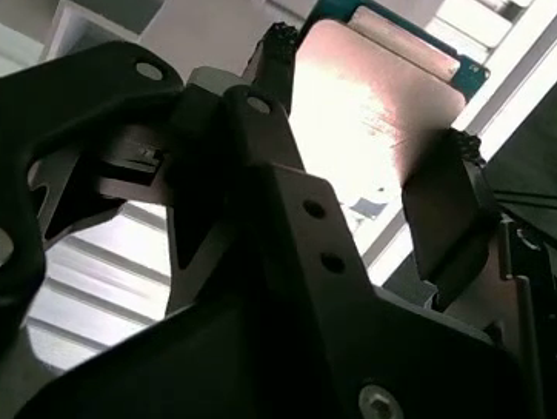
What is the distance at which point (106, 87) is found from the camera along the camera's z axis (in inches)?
3.83

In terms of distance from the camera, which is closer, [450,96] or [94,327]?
[450,96]

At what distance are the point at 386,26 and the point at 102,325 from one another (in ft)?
1.095

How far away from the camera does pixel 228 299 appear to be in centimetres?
7.9

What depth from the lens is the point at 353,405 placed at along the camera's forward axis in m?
0.063

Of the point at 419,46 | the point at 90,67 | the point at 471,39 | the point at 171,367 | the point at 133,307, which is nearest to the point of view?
the point at 171,367

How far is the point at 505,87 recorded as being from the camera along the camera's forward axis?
0.946 feet

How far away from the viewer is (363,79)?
0.457 feet

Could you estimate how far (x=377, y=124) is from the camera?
146 millimetres

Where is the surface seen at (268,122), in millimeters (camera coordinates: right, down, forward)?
(-2, -15, 104)

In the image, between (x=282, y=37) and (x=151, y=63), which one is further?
(x=282, y=37)

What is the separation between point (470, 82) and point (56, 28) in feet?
0.568

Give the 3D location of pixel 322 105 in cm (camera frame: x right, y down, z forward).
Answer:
(1.0, -2.5, 14.3)

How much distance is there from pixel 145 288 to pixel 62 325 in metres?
0.070

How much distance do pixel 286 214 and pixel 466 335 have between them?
0.104ft

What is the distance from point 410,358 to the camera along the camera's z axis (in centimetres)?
7.2

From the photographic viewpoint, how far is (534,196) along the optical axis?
1.199 meters
